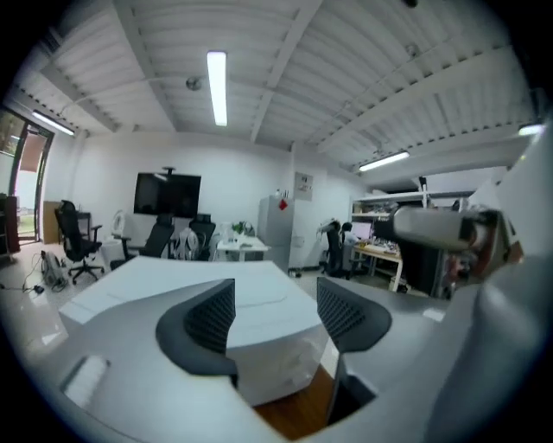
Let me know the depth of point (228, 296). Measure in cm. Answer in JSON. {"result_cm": 7.6}
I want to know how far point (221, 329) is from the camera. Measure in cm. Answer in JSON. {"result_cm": 6.5}
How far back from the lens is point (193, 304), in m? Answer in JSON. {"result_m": 0.048}
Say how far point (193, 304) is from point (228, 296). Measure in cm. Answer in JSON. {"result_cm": 3.1}
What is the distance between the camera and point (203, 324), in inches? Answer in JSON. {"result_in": 2.0}
